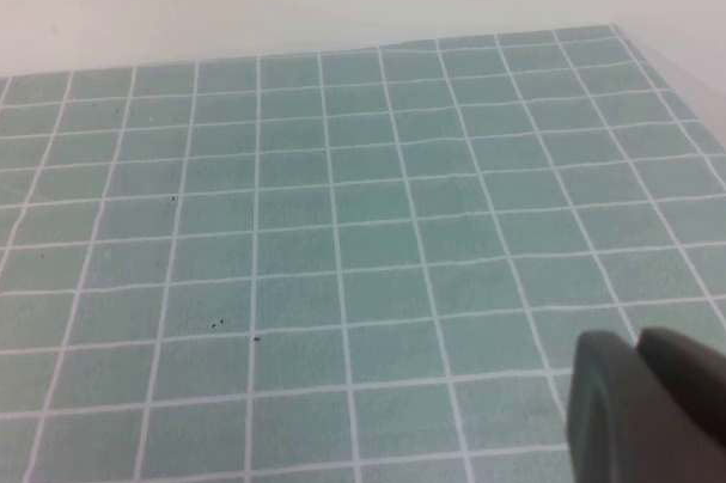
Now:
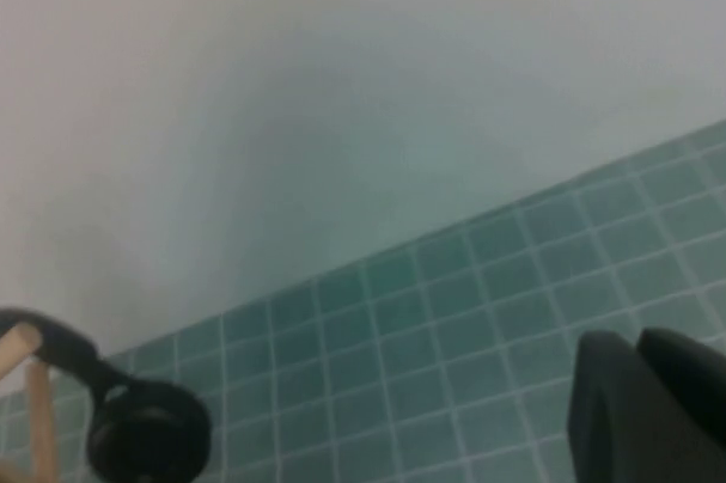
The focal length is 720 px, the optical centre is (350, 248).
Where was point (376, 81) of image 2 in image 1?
out of view
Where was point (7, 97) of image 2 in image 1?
out of view
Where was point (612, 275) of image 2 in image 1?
[381, 119]
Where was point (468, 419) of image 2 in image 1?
[188, 204]
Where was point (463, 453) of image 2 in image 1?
[169, 230]
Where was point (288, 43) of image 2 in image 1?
out of view
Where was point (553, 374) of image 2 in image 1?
[294, 181]
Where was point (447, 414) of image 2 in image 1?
[166, 198]
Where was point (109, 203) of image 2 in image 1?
out of view
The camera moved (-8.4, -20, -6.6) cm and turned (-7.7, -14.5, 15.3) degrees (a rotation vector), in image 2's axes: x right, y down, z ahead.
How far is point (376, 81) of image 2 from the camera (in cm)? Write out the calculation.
In image 1: out of view, so can't triangulate
Depth ≈ 52.0 cm
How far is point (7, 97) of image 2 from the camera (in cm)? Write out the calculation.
In image 1: out of view, so can't triangulate
Depth ≈ 49.4 cm
